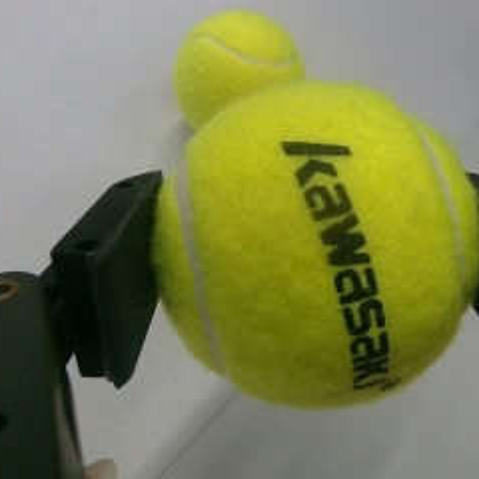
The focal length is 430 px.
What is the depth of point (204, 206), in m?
0.08
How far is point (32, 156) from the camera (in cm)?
21.4
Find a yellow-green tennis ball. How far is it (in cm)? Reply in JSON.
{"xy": [318, 238], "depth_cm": 7.6}
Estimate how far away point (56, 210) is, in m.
0.20
